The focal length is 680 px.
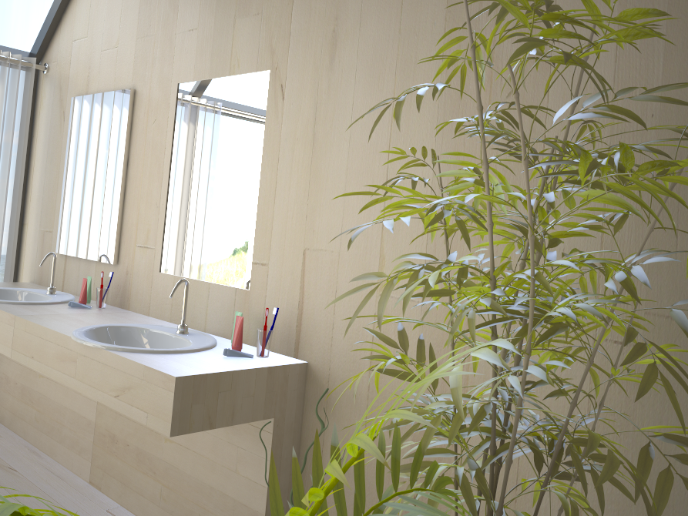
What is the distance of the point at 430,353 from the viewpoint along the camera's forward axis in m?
1.41

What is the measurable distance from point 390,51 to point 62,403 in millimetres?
2385

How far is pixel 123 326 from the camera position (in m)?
2.78

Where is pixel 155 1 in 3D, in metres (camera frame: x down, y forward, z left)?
(-1.25, 3.25, 0.92)

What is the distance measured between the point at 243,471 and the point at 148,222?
131cm

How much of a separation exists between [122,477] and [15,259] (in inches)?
72.3

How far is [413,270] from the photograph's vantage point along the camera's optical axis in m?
1.55

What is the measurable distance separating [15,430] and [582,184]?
361 cm

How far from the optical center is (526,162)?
3.51 ft

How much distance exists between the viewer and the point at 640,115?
1.64 metres

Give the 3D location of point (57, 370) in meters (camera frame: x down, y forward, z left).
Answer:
(0.41, 2.58, 1.06)

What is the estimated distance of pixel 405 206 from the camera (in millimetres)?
1509

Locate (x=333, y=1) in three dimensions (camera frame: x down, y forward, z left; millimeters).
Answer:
(-920, 2395, 37)

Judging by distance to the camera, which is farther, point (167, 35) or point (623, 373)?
point (167, 35)

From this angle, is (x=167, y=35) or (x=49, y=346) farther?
(x=167, y=35)

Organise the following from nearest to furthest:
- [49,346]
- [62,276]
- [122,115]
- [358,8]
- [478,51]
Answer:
[478,51], [358,8], [49,346], [122,115], [62,276]

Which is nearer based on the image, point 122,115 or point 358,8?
point 358,8

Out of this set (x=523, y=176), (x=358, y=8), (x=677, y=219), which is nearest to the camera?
(x=677, y=219)

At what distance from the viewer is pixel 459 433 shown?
1.20 meters

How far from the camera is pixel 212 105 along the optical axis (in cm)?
289

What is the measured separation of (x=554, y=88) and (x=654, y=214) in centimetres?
88

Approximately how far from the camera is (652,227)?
1.10 m

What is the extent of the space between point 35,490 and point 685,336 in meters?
2.74
